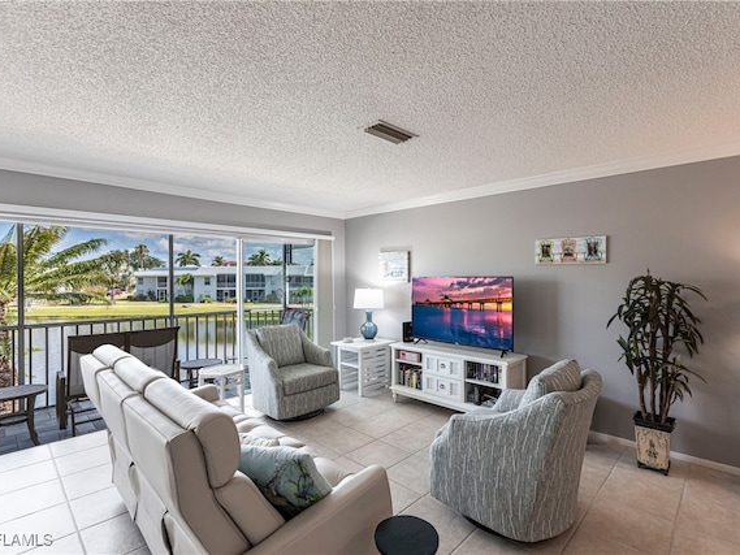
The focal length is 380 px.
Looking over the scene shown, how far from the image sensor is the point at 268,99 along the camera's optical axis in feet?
6.82

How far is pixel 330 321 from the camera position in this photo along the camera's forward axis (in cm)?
544

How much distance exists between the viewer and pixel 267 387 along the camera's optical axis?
376 centimetres

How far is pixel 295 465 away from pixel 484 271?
3105 millimetres

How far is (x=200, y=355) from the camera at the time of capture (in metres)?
5.11

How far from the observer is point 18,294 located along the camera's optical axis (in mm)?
3654

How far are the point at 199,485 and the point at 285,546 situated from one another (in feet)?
1.21

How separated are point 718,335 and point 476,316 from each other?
1.85 metres

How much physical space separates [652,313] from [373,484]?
7.80 ft

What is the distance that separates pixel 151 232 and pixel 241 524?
3427 millimetres

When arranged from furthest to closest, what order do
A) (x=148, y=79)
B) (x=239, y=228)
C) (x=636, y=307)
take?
(x=239, y=228)
(x=636, y=307)
(x=148, y=79)

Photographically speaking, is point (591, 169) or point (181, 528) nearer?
point (181, 528)

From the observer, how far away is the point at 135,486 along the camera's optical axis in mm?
1959

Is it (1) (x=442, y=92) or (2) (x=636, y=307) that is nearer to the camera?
(1) (x=442, y=92)

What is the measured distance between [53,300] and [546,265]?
504 centimetres

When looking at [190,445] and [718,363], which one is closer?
[190,445]

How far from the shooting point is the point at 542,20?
55.5 inches

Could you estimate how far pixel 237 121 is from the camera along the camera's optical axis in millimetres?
2381

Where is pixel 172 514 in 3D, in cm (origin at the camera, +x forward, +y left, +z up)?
(141, 73, -87)

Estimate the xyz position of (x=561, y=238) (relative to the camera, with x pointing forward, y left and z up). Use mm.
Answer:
(3493, -1794, 366)

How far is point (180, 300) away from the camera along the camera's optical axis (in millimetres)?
4557

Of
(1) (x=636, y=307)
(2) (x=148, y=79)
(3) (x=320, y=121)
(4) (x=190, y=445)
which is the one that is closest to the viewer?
(4) (x=190, y=445)

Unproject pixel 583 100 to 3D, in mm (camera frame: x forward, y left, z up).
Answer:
(2055, -1179, 977)
